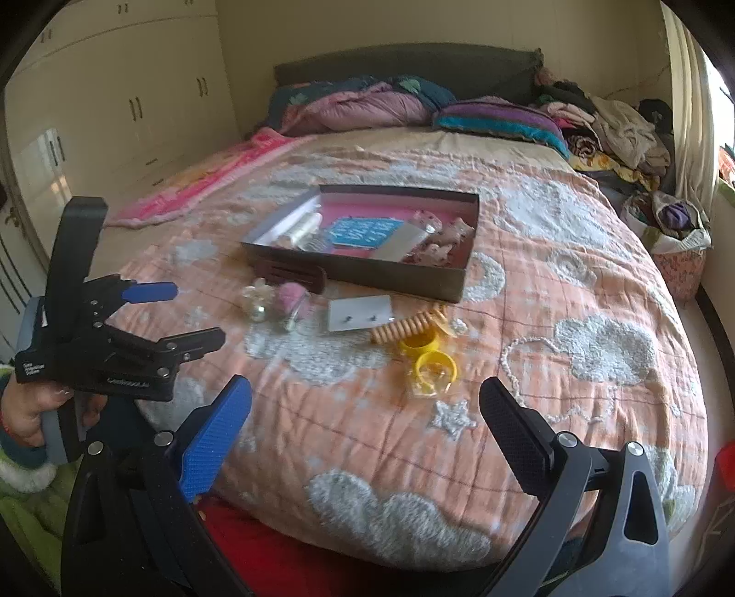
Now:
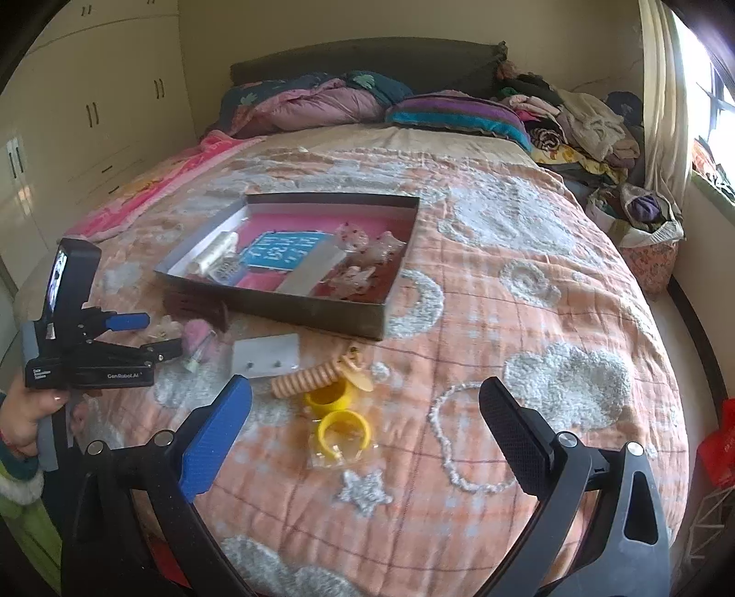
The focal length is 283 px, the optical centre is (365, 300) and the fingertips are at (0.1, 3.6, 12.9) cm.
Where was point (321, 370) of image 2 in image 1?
[416, 320]
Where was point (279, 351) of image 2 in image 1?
[374, 307]
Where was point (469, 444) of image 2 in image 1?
[532, 382]
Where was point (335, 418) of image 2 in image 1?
[428, 358]
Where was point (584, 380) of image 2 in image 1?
[616, 344]
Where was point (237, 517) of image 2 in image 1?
[333, 451]
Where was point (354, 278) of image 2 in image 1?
[437, 252]
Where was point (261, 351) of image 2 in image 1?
[356, 308]
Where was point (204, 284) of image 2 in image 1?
[301, 252]
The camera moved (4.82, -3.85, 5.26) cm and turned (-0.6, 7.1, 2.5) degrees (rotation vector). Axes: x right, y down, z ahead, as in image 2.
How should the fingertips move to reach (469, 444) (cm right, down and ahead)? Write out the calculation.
Same point in image 1: (532, 382)
Lens distortion: too large to triangulate
Depth: about 17.3 cm
Right of the camera: about 7.5 cm
Down from the camera: about 10.3 cm
From the fingertips = (right, down, depth) - fingertips = (7.5, 10.3, 17.3) - (0.1, 3.6, 12.9) = (7.4, 6.7, 4.4) cm
Between the fingers? no
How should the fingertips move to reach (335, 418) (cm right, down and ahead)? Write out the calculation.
Same point in image 1: (428, 358)
Lens distortion: too large to triangulate
Depth: about 18.7 cm
Right of the camera: about -2.1 cm
Down from the camera: about 8.3 cm
From the fingertips = (right, down, depth) - fingertips = (-2.1, 8.3, 18.7) - (0.1, 3.6, 12.9) = (-2.2, 4.7, 5.8) cm
Between the fingers? no
